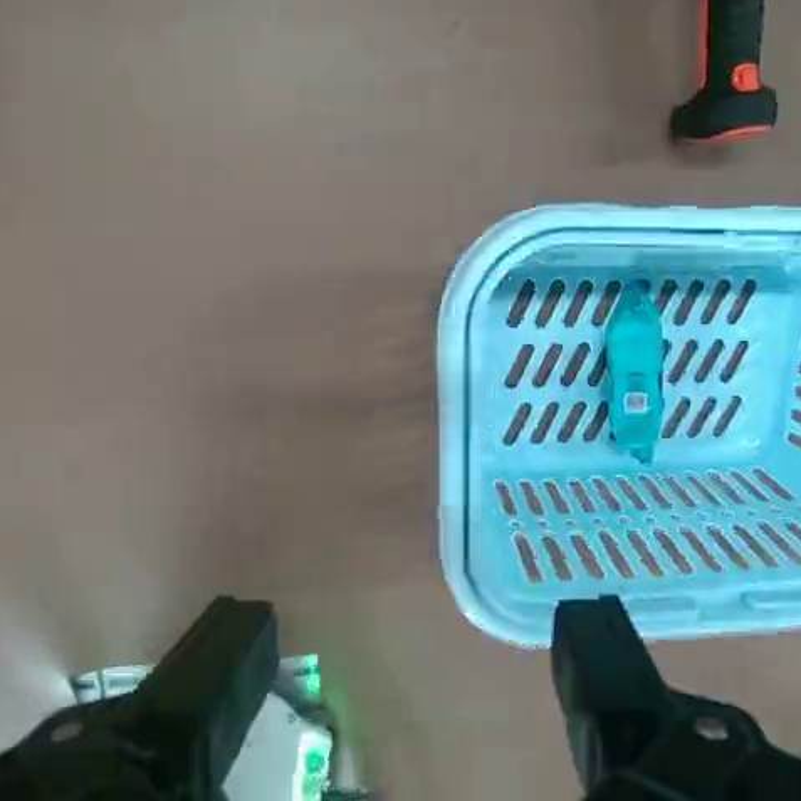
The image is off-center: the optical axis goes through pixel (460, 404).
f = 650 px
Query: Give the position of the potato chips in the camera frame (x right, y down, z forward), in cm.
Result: 12.7, -2.2, 46.3
